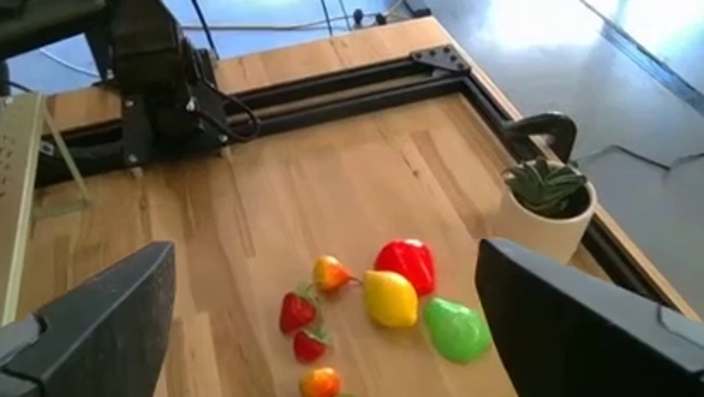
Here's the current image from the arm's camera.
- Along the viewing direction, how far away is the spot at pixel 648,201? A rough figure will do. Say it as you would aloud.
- one hundred seventy-seven centimetres
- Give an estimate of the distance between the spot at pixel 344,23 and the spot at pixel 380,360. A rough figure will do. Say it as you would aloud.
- two hundred sixteen centimetres
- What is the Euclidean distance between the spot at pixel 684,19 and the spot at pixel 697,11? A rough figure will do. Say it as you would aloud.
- ten centimetres
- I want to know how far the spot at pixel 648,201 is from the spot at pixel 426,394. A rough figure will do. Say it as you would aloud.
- one hundred fifty-five centimetres
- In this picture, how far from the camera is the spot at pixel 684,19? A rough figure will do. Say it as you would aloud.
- two hundred forty-five centimetres
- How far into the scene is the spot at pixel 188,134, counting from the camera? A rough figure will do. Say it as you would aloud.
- sixty-four centimetres
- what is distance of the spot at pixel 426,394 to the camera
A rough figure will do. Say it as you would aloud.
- forty-six centimetres
